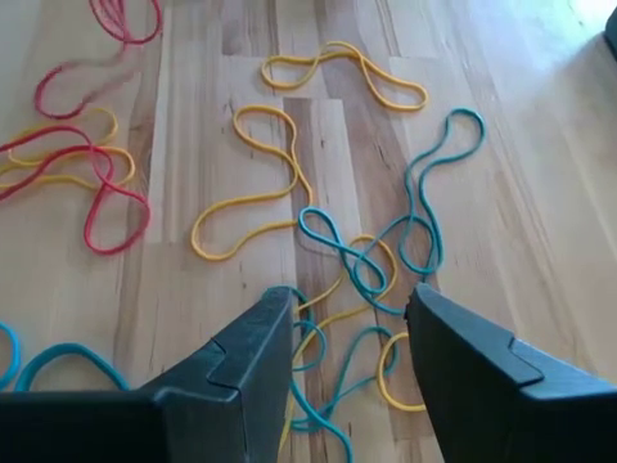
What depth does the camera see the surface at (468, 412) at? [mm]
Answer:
71
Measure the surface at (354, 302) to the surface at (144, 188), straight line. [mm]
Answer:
145
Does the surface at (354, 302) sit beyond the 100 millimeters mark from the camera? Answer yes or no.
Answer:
Yes
